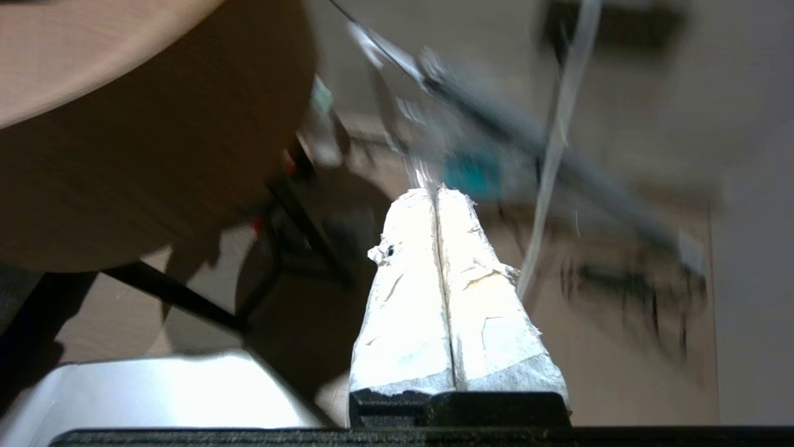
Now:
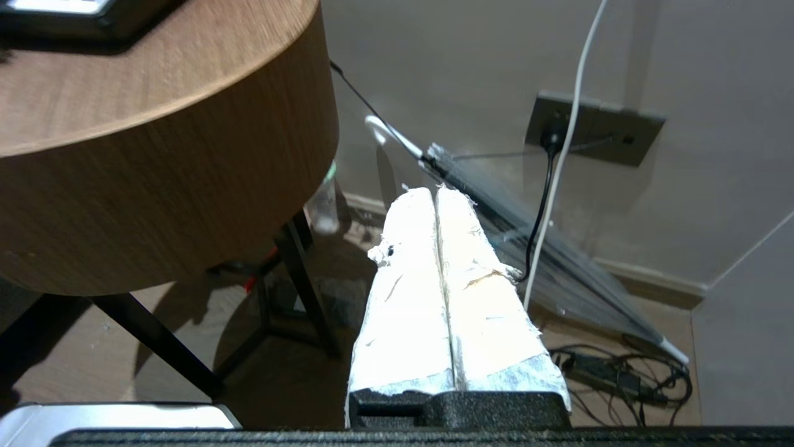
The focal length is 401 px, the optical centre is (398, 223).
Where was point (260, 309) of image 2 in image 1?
[271, 249]
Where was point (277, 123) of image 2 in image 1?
[244, 65]
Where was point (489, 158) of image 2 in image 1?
[493, 69]
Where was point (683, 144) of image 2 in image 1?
[716, 33]
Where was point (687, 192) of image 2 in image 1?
[716, 88]
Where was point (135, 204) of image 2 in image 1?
[103, 179]
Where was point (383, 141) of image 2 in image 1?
[375, 60]
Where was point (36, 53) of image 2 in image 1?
out of view
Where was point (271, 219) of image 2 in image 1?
[258, 172]
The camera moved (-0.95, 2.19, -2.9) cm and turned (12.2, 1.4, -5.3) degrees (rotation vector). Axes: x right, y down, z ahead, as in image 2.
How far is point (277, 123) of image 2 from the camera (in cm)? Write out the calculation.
Match in image 1: (244, 65)
Lens distortion: small
With the camera's turn undone = (244, 65) rotated by (-12.2, -1.4, 5.3) degrees = (253, 143)
Parallax in x = 253 − 277 = -24 px
Pixels from centre = 253 − 398 = -145 px
Depth = (focal length × move right − pixels from centre × move ahead) / parallax = (401 × (-0.95) − (-145) × (-2.9)) / (-24) = (-380.95 − 420.5) / (-24) = -801.45 / (-24) = 33.4 cm
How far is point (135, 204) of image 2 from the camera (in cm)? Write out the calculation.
Match in image 1: (103, 179)
Lens distortion: small
With the camera's turn undone = (103, 179) rotated by (-12.2, -1.4, 5.3) degrees = (91, 237)
Parallax in x = 91 − 135 = -44 px
Pixels from centre = 91 − 398 = -307 px
Depth = (focal length × move right − pixels from centre × move ahead) / parallax = (401 × (-0.95) − (-307) × (-2.9)) / (-44) = (-380.95 − 890.3) / (-44) = -1271.25 / (-44) = 28.9 cm
